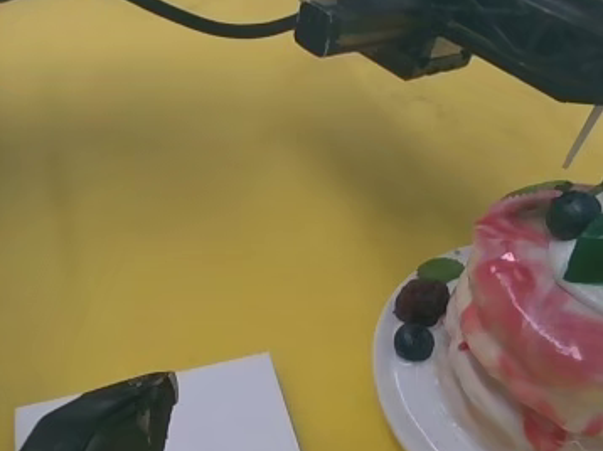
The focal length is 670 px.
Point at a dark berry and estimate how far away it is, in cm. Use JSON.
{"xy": [576, 207], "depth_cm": 17.8}
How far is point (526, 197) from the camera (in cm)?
20.0
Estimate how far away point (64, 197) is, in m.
0.298
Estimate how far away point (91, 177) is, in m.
0.307
